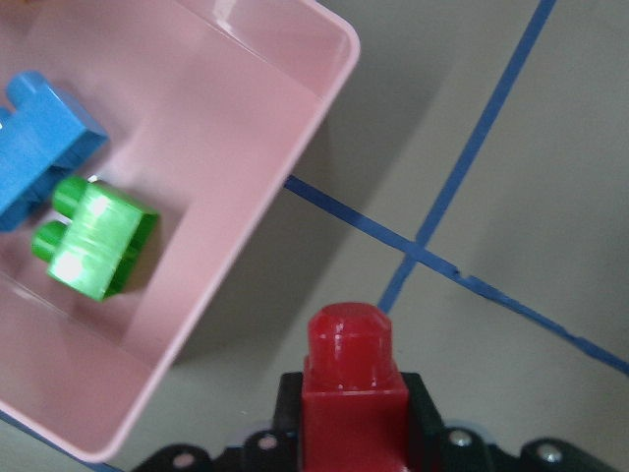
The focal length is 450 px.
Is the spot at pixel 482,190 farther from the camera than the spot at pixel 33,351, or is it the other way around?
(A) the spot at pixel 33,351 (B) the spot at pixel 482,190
B

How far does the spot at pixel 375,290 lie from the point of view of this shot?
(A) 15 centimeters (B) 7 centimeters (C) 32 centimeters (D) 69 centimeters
C

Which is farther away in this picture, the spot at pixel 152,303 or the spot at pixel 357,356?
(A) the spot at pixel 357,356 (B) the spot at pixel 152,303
B

